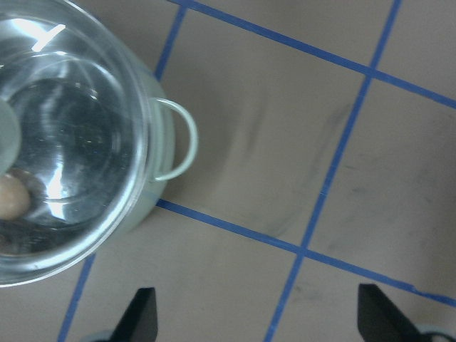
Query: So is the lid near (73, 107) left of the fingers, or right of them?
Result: left
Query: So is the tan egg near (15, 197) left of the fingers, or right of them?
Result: left
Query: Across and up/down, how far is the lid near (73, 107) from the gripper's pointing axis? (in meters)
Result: left by 0.181m and up by 0.109m
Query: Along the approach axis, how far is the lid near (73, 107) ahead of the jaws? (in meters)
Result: roughly 0.206m
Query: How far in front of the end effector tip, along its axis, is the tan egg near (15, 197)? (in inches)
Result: roughly 6.8in
